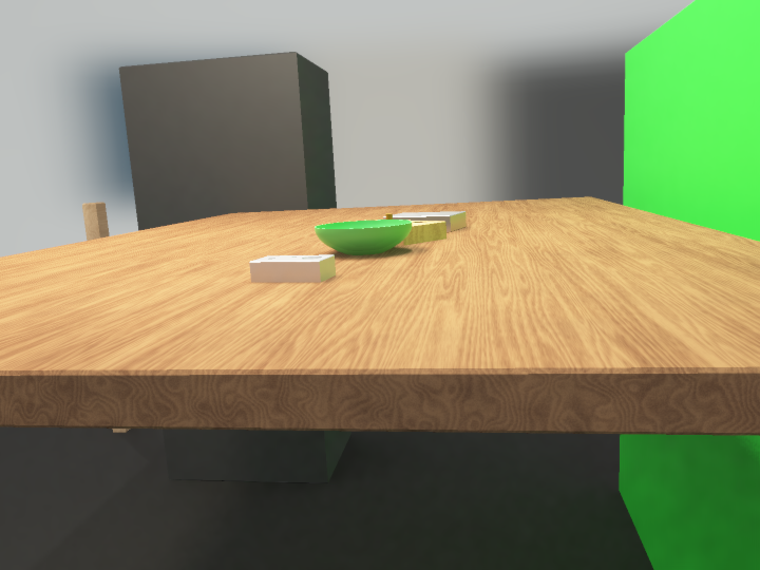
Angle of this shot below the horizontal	10°
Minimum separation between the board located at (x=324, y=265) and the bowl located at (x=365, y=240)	3.8 in
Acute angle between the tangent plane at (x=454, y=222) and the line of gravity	0°
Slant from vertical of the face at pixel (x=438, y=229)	0°
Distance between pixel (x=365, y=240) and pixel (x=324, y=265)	5.0 in
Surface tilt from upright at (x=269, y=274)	0°
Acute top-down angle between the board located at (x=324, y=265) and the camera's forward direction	72°
